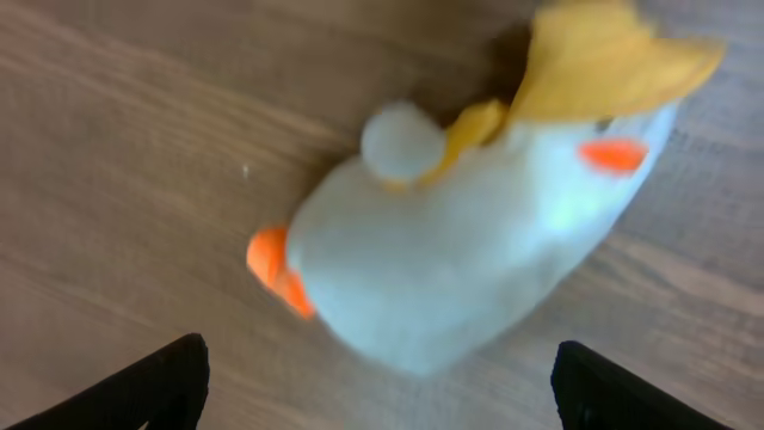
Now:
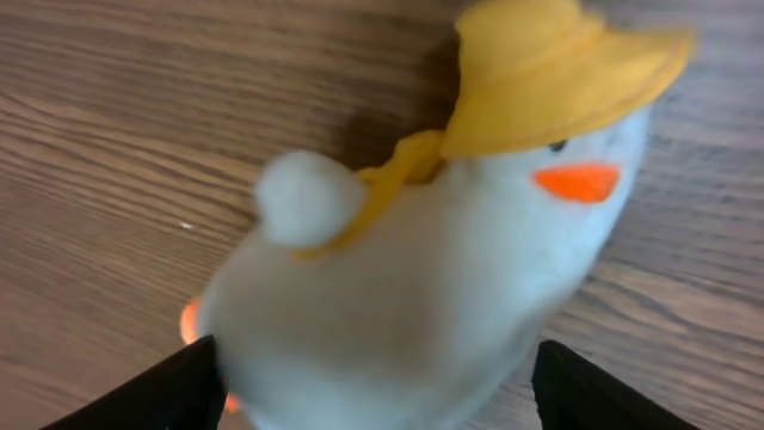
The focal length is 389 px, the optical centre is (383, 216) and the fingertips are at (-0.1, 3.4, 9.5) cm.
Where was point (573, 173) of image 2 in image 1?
[612, 148]
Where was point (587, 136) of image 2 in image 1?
[629, 119]
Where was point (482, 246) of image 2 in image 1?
[532, 200]
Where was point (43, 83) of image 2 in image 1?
[128, 27]
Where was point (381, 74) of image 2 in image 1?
[447, 51]
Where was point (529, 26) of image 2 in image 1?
[595, 26]
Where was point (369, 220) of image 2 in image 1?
[444, 168]
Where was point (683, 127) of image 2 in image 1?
[700, 125]
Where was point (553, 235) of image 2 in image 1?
[586, 197]
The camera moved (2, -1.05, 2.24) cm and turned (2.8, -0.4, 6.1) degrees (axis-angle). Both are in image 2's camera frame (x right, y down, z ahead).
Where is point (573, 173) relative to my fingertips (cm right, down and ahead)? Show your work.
Same point in image 1: (612, 148)
Lens distortion: small
With the camera's turn undone = (612, 148) rotated by (-2.8, 0.4, -6.1) degrees = (606, 143)
Parallax in x = 606 - 573 = 33 px
Pixels from centre = 606 - 383 = 223 px
Depth = (focal length * move right - pixels from centre * move ahead) / parallax = (389 * 2 - 223 * 2.24) / 33 = (778 - 499.52) / 33 = 278.48 / 33 = 8.4 cm
Right of the camera = (x - centre x) * depth / focal length = (573 - 383) * 8.4 / 389 = 4.1 cm
Down from the camera = (y - centre y) * depth / focal length = (173 - 216) * 8.4 / 389 = -0.9 cm
Offset = (right, down, depth) - fingertips = (4.1, -0.9, 8.4) - (-0.1, 3.4, 9.5) = (4.2, -4.3, -1.1) cm
Between the fingers? no
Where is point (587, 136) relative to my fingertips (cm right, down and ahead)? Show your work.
Same point in image 1: (629, 119)
Lens distortion: small
With the camera's turn undone = (629, 119) rotated by (-2.8, 0.4, -6.1) degrees = (619, 113)
Parallax in x = 619 - 587 = 32 px
Pixels from centre = 619 - 383 = 236 px
Depth = (focal length * move right - pixels from centre * move ahead) / parallax = (389 * 2 - 236 * 2.24) / 32 = (778 - 528.64) / 32 = 249.36 / 32 = 7.8 cm
Right of the camera = (x - centre x) * depth / focal length = (587 - 383) * 7.8 / 389 = 4.1 cm
Down from the camera = (y - centre y) * depth / focal length = (136 - 216) * 7.8 / 389 = -1.6 cm
Offset = (right, down, depth) - fingertips = (4.1, -1.6, 7.8) - (-0.1, 3.4, 9.5) = (4.2, -5.0, -1.7) cm
Between the fingers? no
